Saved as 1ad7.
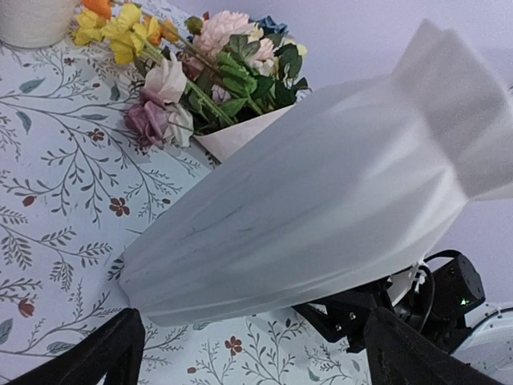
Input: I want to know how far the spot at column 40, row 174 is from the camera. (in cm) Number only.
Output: 17.5
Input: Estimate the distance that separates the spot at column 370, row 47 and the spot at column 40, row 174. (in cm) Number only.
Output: 69.5
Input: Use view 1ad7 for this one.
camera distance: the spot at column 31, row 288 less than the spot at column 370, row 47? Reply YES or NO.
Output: YES.
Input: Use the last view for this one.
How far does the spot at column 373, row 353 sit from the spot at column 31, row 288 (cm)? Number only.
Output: 20.6
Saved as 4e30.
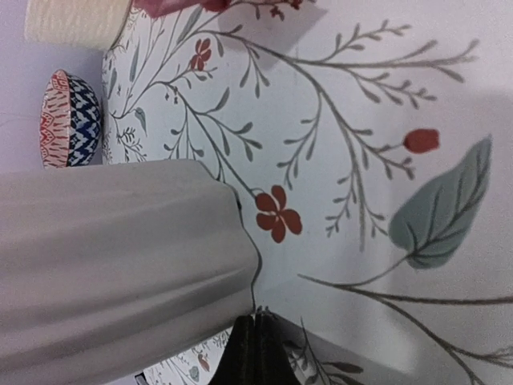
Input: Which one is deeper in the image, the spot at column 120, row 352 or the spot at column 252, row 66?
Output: spot at column 252, row 66
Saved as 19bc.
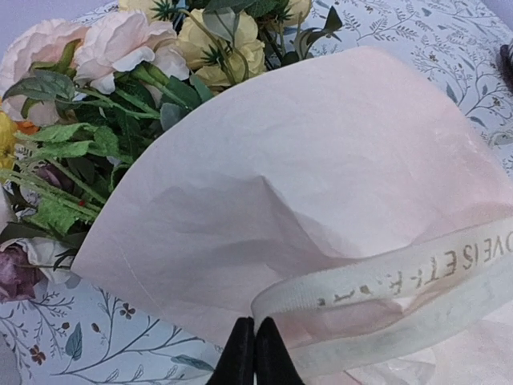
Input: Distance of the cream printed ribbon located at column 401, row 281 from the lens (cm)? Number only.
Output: 9.3
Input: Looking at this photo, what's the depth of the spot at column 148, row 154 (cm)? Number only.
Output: 10.4
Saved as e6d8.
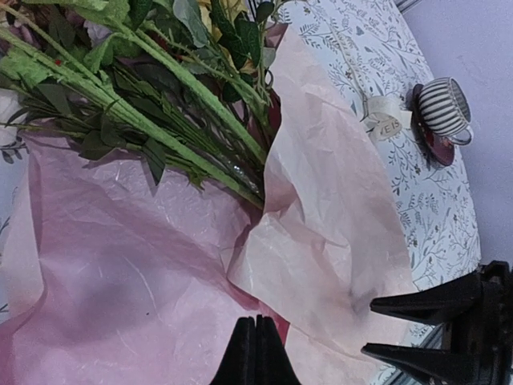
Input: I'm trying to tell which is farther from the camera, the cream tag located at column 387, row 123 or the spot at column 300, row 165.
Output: cream tag located at column 387, row 123
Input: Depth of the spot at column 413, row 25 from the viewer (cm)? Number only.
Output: 56.6
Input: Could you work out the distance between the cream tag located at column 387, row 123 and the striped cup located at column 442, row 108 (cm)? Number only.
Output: 14.6
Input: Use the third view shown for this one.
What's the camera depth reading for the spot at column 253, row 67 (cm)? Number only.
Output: 18.1
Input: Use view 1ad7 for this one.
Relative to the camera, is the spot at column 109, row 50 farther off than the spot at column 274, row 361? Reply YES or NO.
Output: YES.
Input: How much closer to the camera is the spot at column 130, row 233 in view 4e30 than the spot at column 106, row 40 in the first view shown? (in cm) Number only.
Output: 21.3
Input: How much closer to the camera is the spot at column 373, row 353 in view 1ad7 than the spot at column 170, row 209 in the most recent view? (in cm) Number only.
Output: 10.8
